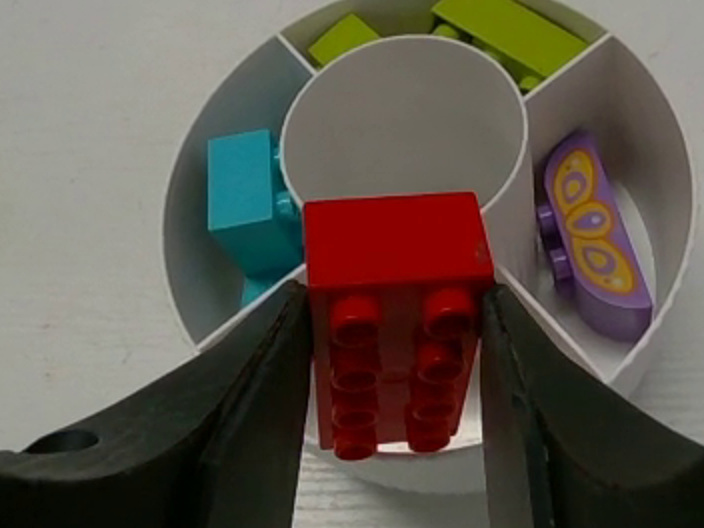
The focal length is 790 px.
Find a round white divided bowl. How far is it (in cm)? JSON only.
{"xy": [411, 115], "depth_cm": 21.6}
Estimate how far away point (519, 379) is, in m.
0.099
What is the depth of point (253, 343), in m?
0.112
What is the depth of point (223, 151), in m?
0.233
